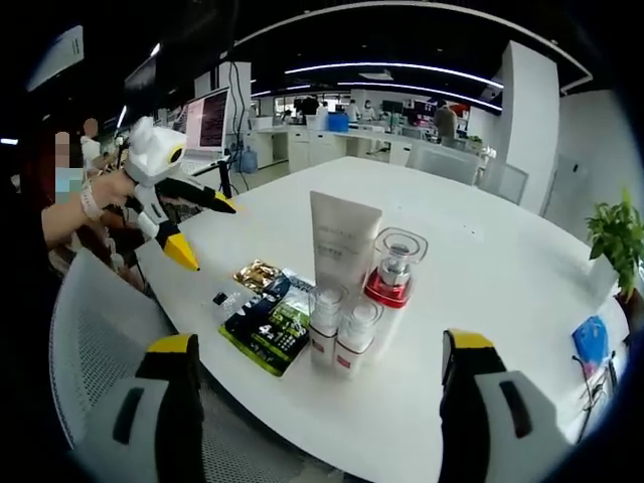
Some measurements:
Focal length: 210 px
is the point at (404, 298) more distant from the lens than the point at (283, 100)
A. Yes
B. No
B
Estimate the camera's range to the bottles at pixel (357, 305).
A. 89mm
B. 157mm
B
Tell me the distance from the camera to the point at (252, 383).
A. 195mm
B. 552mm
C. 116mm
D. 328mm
A
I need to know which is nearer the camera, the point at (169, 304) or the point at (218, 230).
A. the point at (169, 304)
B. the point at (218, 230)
A
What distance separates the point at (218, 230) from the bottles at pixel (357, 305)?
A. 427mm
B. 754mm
A
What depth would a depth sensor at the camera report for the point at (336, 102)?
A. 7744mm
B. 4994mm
B
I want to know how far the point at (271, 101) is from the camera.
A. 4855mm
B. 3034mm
A
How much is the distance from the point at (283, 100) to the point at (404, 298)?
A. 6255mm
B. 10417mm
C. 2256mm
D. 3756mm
A
